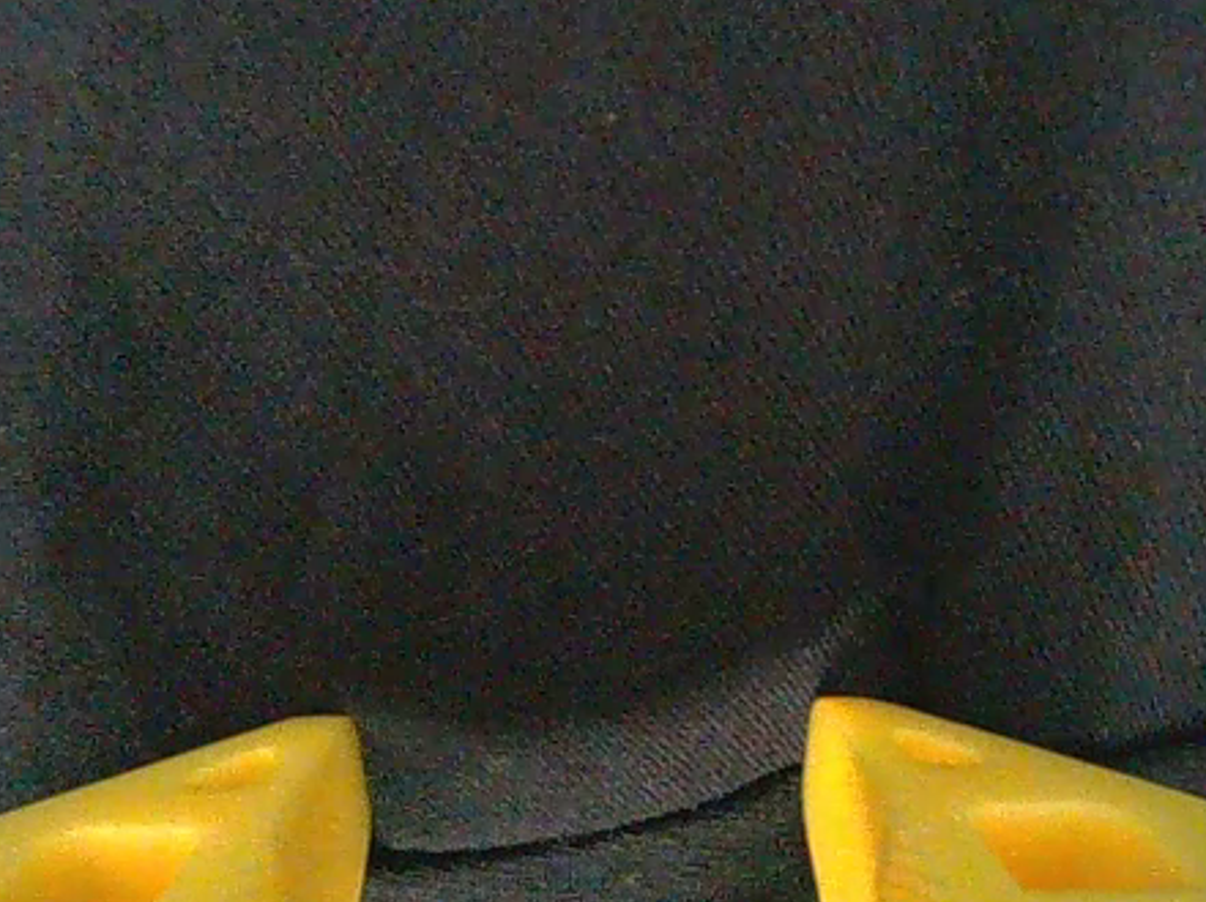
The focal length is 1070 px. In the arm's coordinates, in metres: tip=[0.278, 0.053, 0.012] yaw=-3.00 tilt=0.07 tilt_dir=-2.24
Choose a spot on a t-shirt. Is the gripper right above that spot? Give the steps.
T-shirt: at (570, 189)
Spot straight below the gripper: (584, 757)
Offset right in the image ≈ -0.001 m
Offset up in the image ≈ 0.052 m
Image right, in the arm's axes = (cos(yaw), sin(yaw)) = (cos(-3.00), sin(-3.00)) = (-0.990, -0.141)
Image up, in the arm's axes = (-sin(yaw), cos(yaw)) = (0.141, -0.990)
Move = offset right × image right + offset up × image up = -0.001 × (-0.990, -0.141) + 0.052 × (0.141, -0.990) = (0.008, -0.051) m
New position = tip + move = (0.278, 0.053) + (0.008, -0.051) = (0.286, 0.002) m
Distance to move = √(0.008² + (-0.051)²) = 0.052 m
Lined up (within 0.02 m)? 0.052 ≥ 0.02, so no
